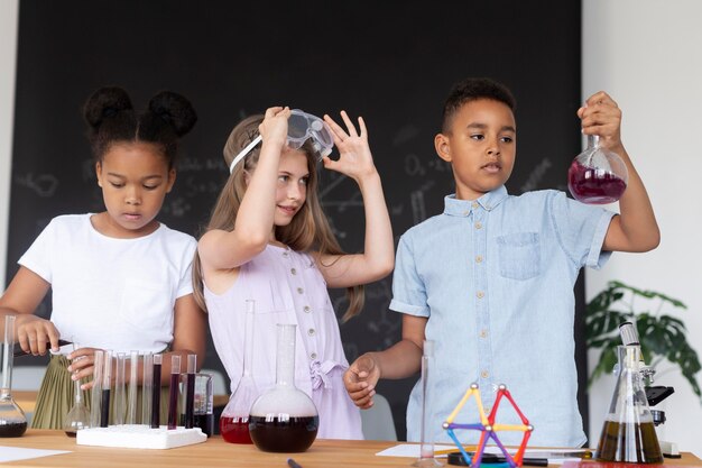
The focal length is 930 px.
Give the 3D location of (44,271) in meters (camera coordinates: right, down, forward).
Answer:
(-0.81, 0.10, 2.48)

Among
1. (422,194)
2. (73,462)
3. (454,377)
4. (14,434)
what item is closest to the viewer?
(73,462)

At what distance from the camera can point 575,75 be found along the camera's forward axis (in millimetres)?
4312

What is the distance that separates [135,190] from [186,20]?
2523 millimetres

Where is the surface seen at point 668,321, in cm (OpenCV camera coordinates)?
(137, 38, 403)

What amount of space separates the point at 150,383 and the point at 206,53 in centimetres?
315

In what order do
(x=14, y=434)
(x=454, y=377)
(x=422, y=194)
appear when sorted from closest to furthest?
1. (x=14, y=434)
2. (x=454, y=377)
3. (x=422, y=194)

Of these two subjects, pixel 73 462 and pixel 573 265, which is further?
pixel 573 265

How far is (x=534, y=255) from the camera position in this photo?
7.27ft

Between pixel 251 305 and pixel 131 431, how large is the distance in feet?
0.99

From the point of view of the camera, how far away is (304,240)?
7.67 feet

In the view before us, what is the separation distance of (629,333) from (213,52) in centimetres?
347

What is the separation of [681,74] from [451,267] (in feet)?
8.09

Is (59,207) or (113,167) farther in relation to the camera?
(59,207)

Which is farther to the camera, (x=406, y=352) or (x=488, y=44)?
(x=488, y=44)

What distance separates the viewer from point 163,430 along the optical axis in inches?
65.4

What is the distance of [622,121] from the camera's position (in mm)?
4238

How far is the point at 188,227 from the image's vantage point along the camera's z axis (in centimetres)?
450

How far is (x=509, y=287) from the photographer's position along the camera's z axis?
7.19 feet

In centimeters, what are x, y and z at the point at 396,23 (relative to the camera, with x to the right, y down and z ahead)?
(22, -102, 452)

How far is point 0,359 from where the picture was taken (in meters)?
1.75

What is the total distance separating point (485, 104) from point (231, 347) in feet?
2.84

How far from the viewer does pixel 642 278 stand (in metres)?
4.16
